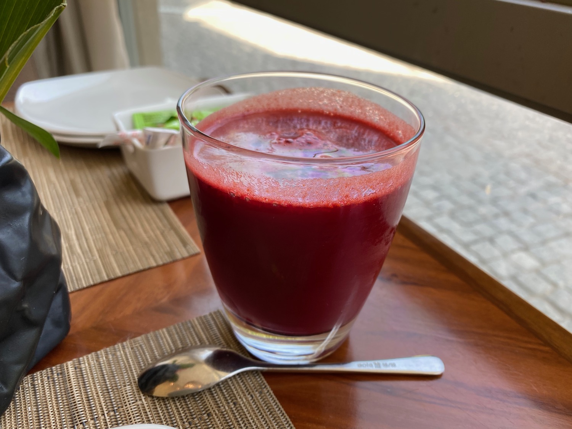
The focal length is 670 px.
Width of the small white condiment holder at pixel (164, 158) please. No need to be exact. Approximately 65 mm.
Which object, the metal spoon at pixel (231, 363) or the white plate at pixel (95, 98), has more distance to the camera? The white plate.
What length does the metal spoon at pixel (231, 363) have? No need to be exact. Approximately 124 mm.
